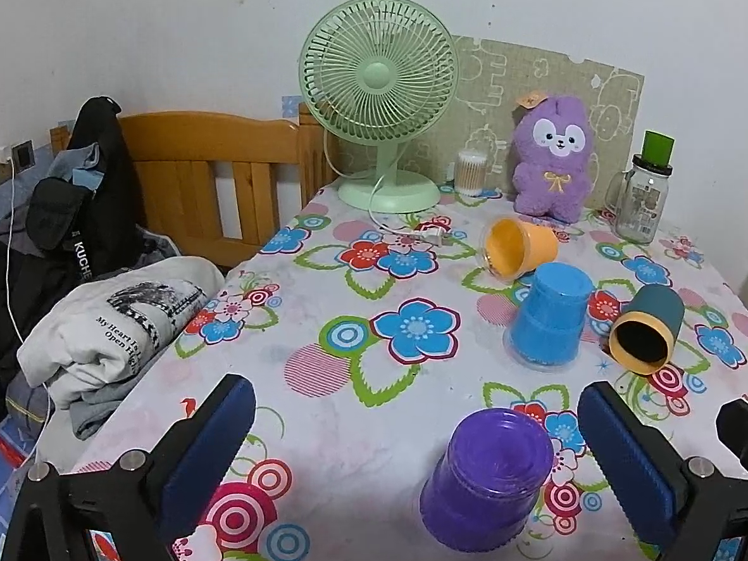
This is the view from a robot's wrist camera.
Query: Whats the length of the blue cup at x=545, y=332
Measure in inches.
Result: 3.7
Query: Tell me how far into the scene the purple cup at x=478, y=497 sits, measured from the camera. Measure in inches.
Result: 6.2
